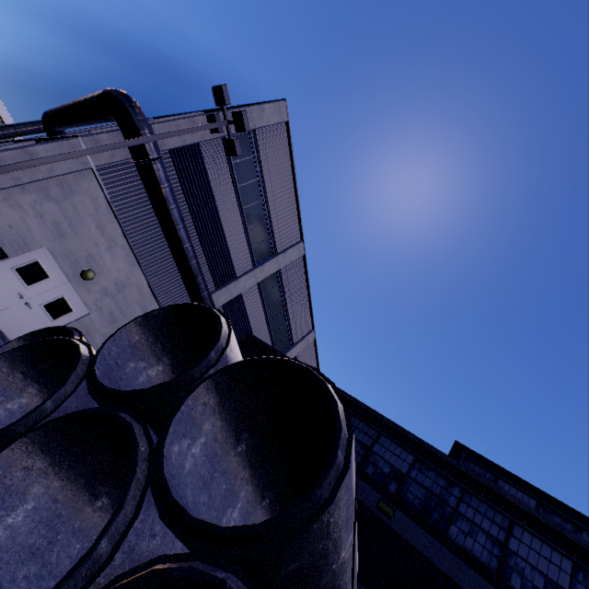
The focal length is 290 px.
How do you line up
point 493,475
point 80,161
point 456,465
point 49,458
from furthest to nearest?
point 493,475
point 80,161
point 456,465
point 49,458

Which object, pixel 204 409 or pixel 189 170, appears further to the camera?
pixel 189 170

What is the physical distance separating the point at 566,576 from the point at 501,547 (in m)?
1.29

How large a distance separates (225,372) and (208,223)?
40.1 feet

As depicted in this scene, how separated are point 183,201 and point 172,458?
12441 millimetres

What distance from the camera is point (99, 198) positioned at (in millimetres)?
11016

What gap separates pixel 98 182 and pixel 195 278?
16.4 ft

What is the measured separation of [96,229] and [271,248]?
9399 millimetres

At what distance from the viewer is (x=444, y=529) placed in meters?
7.90

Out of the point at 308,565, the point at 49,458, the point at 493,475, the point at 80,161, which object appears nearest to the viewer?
the point at 308,565

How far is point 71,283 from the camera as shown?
11203 millimetres

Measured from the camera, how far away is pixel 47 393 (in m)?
5.18

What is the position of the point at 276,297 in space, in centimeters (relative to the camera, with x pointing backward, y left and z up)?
(-2022, 123, -22)

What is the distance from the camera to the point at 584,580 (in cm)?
682

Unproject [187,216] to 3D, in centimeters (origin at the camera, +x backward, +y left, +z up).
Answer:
(-1370, 499, 362)

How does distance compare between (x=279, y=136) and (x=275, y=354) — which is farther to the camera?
(x=279, y=136)

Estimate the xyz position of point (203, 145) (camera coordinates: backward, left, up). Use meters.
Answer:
(-13.23, 4.07, 6.68)

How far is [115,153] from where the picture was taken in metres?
10.8

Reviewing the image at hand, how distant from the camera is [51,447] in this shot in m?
3.50

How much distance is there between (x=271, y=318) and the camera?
2050 cm

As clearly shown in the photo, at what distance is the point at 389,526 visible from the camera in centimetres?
798

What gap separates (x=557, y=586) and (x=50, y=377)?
11.7m

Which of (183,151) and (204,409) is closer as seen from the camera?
(204,409)
